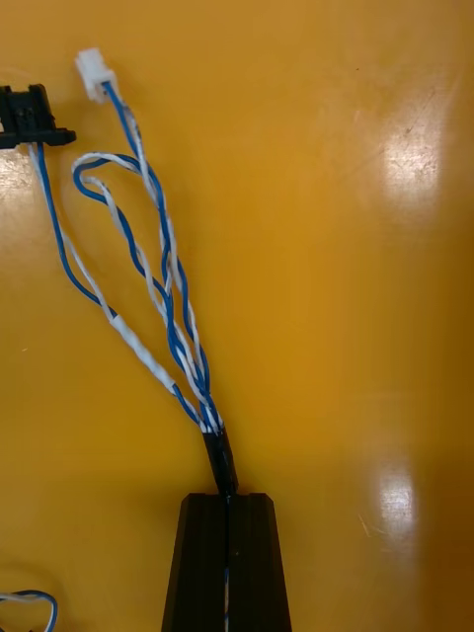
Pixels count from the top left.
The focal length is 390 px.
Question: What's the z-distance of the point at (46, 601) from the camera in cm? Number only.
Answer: 10.7

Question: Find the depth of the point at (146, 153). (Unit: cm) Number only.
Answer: 8.2

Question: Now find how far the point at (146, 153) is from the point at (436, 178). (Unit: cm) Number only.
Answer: 6.4

